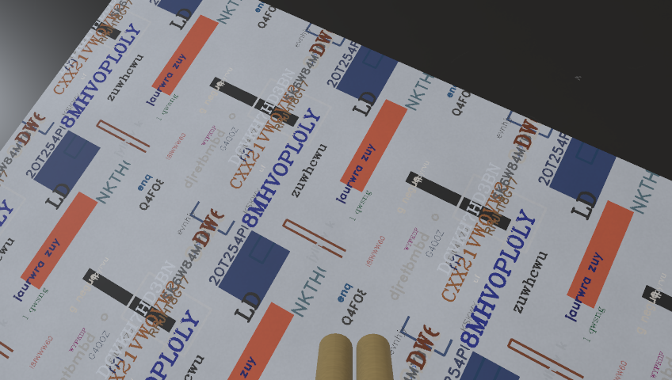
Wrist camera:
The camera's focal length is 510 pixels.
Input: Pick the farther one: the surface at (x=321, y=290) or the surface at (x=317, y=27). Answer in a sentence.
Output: Given the surface at (x=321, y=290) and the surface at (x=317, y=27), the farther one from the lens is the surface at (x=317, y=27).
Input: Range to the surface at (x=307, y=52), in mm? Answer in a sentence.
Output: The surface at (x=307, y=52) appears at a camera distance of 198 mm.
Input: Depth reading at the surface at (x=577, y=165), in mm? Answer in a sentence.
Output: The distance between the lens and the surface at (x=577, y=165) is 177 mm.
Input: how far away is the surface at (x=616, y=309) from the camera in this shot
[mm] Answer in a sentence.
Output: The range from the camera to the surface at (x=616, y=309) is 163 mm.
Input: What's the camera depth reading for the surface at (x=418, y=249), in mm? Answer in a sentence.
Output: The estimated depth of the surface at (x=418, y=249) from the camera is 173 mm.
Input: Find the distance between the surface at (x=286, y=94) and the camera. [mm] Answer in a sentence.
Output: Looking through the camera, the surface at (x=286, y=94) is about 193 mm away.
